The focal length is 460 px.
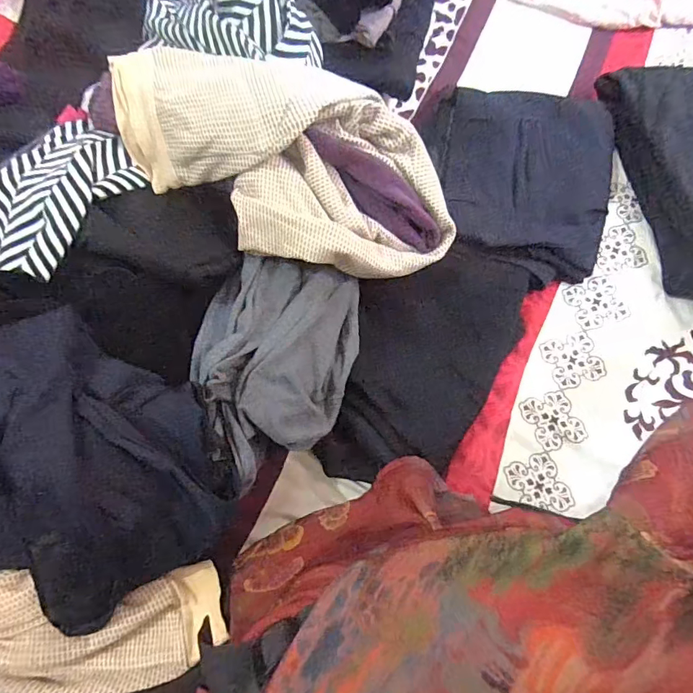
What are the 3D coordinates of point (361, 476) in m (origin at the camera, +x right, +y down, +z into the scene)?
(0.019, 0.158, 0.562)

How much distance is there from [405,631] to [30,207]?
20.70 inches

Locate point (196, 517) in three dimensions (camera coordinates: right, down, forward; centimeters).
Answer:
(-14.2, 16.1, 43.5)

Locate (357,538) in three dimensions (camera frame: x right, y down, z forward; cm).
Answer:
(1.1, 18.5, 44.3)

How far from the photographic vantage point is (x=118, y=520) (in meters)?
0.42

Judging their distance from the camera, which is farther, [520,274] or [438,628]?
[520,274]

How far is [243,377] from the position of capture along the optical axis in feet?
1.50

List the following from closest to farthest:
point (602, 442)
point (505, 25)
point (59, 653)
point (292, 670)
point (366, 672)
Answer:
point (366, 672) < point (292, 670) < point (59, 653) < point (602, 442) < point (505, 25)

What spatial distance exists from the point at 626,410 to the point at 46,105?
0.89 metres

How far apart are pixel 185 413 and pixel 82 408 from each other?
84 millimetres

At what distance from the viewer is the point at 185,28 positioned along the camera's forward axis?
56.4 centimetres

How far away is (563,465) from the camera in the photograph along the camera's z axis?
55.6 cm

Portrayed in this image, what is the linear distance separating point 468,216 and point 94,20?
0.61 meters

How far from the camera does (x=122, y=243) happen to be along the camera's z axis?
19.29 inches

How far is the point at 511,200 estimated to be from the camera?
616 millimetres

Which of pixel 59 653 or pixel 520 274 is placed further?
pixel 520 274

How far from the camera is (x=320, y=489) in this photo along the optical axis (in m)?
0.56

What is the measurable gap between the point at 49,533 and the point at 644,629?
436 mm

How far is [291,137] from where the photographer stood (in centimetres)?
46.1

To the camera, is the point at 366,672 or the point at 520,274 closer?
the point at 366,672

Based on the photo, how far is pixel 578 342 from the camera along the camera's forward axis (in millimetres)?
593

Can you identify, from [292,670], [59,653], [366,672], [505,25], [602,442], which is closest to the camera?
[366,672]

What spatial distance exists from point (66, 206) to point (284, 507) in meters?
0.41
